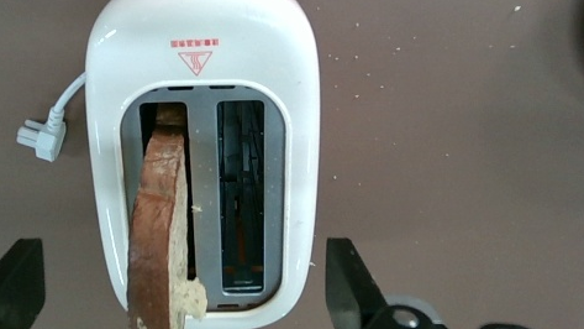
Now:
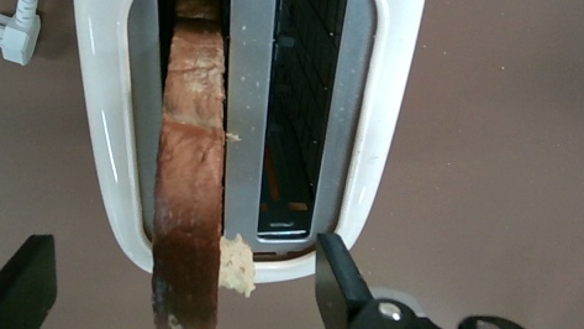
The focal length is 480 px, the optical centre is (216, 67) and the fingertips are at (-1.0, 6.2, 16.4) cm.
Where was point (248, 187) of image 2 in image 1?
[211, 247]
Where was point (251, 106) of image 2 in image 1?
[207, 186]
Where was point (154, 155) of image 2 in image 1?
[131, 214]
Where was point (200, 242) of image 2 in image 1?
[155, 266]
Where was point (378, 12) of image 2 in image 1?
[284, 119]
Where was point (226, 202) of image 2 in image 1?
[195, 261]
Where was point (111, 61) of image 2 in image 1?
[110, 156]
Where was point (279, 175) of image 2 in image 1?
[247, 246]
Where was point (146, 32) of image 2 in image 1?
[133, 136]
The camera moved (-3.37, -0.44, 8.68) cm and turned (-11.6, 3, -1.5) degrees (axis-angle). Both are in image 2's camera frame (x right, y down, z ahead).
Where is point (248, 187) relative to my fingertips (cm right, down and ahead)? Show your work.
Same point in image 1: (211, 247)
Lens distortion: small
With the camera's turn undone = (211, 247) rotated by (11.6, -3, 1.5) degrees = (183, 142)
Disparity in x = 183 - 248 = -65 px
Pixels from centre = 183 - 216 = -33 px
Depth = (focal length · move right - pixels from centre · move ahead) / disparity = (480 · (-3.37) - (-33) · 8.68) / (-65) = (-1617.6 - (-286.44)) / (-65) = -1331.16 / (-65) = 20.5 cm
Right of the camera = (x - centre x) · depth / focal length = (248 - 216) · 20.5 / 480 = 1.4 cm
Down from the camera = (y - centre y) · depth / focal length = (187 - 67) · 20.5 / 480 = 5.1 cm
From the fingertips = (right, down, depth) - fingertips = (1.4, 5.1, 20.5) - (-1.0, 6.2, 16.4) = (2.4, -1.1, 4.1) cm
Is that point where the fingertips would close? no
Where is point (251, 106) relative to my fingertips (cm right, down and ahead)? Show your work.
Same point in image 1: (207, 186)
Lens distortion: small
With the camera's turn undone = (207, 186) rotated by (11.6, -3, 1.5) degrees = (181, 86)
Disparity in x = 181 - 251 = -70 px
Pixels from centre = 181 - 216 = -35 px
Depth = (focal length · move right - pixels from centre · move ahead) / disparity = (480 · (-3.37) - (-35) · 8.68) / (-70) = (-1617.6 - (-303.8)) / (-70) = -1313.8 / (-70) = 18.8 cm
Right of the camera = (x - centre x) · depth / focal length = (251 - 216) · 18.8 / 480 = 1.4 cm
Down from the camera = (y - centre y) · depth / focal length = (106 - 67) · 18.8 / 480 = 1.5 cm
From the fingertips = (right, down, depth) - fingertips = (1.4, 1.5, 18.8) - (-1.0, 6.2, 16.4) = (2.4, -4.7, 2.4) cm
Is that point where the fingertips would close? no
